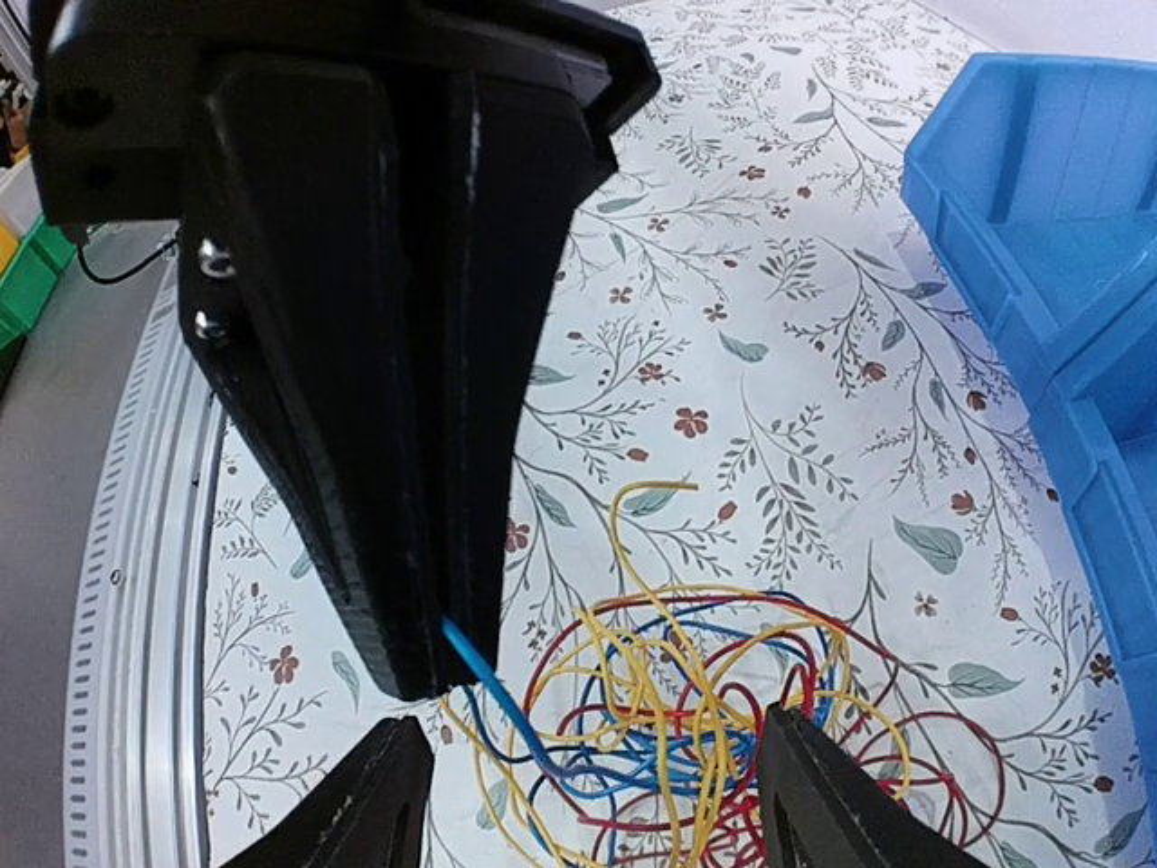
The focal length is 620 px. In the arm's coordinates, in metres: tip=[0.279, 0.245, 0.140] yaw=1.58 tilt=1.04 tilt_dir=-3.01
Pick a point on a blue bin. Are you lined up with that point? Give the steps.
Blue bin: at (1031, 170)
Where the gripper would land if lowered vertically: (665, 767)
Error right in the picture ~ 0.244 m
Error up in the picture ~ 0.254 m
Picture right, in the arm's axes = (cos(yaw), sin(yaw)) = (cos(1.58), sin(1.58)) = (-0.009, 1.000)
Picture up, in the arm's axes = (-sin(yaw), cos(yaw)) = (-1.000, -0.009)
Move = error right * picture right + error up * picture up = 0.244 * (-0.009, 1.000) + 0.254 * (-1.000, -0.009) = (-0.256, 0.242) m
New position = tip + move = (0.279, 0.245) + (-0.256, 0.242) = (0.023, 0.487) m
Length of the move = sqrt((-0.256)**2 + 0.242**2) = 0.352 m
Lined up (within 0.02 m)? 0.352 >= 0.02, so no
